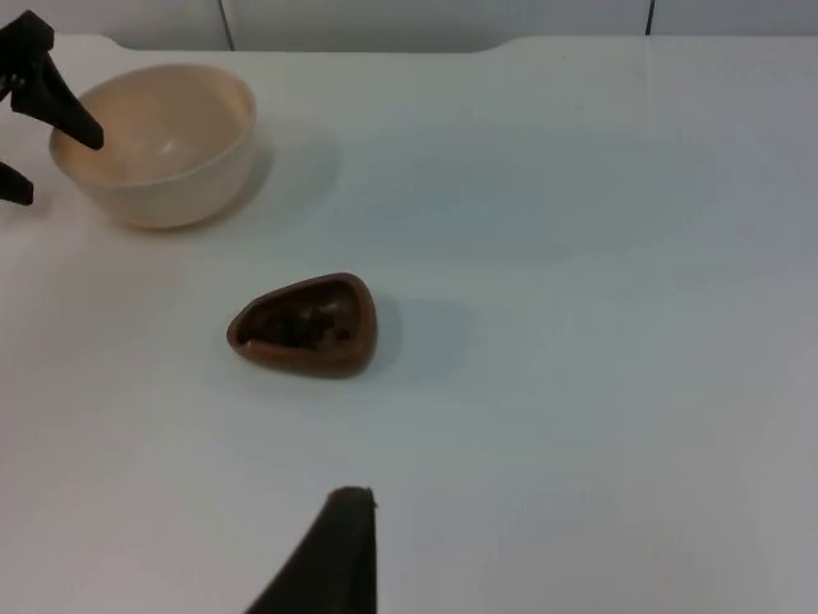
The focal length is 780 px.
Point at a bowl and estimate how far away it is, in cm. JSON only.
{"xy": [174, 160], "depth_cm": 62.8}
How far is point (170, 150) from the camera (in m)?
0.628
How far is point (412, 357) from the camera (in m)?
0.491
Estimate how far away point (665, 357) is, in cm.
47.6
